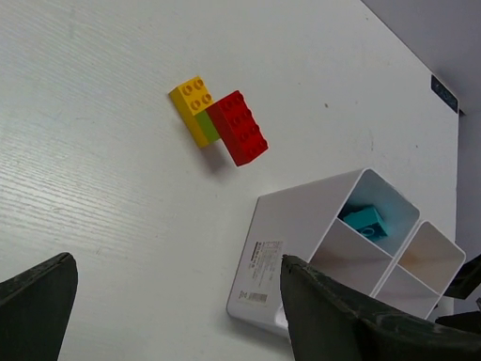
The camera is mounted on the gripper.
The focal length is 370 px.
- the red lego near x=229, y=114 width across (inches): 1.3
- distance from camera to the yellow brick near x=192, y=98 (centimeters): 36.4
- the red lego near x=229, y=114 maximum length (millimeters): 62
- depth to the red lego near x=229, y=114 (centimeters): 33.8
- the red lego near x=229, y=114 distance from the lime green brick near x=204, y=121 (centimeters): 3.1
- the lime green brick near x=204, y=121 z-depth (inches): 14.1
